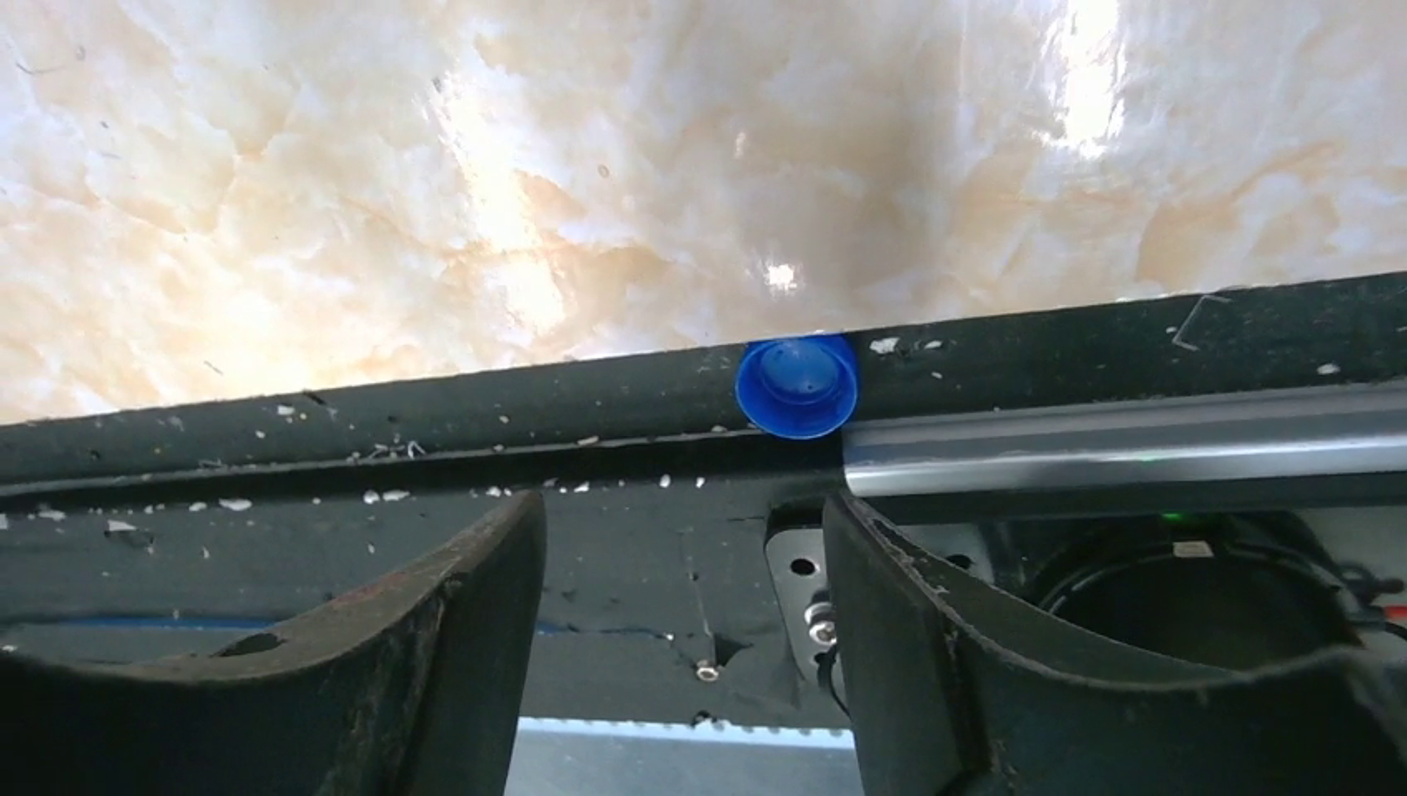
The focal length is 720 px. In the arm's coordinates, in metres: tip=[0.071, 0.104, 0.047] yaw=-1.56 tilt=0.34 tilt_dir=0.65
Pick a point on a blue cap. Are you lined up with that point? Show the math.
Blue cap: at (798, 385)
Going straight down, the gripper lands at: (729, 367)
Error right in the image ≈ 0.019 m
Error up in the image ≈ -0.001 m
Image right, in the arm's axes = (cos(yaw), sin(yaw)) = (cos(-1.56), sin(-1.56)) = (0.011, -1.000)
Image up, in the arm's axes = (-sin(yaw), cos(yaw)) = (1.000, 0.011)
Move = error right × image right + error up × image up = 0.019 × (0.011, -1.000) + (-0.001) × (1.000, 0.011) = (-0.001, -0.019) m
New position = tip + move = (0.071, 0.104) + (-0.001, -0.019) = (0.070, 0.085) m
Distance to move = √((-0.001)² + (-0.019)²) = 0.019 m
Lined up (within 0.02 m)? 0.019 < 0.02, so yes
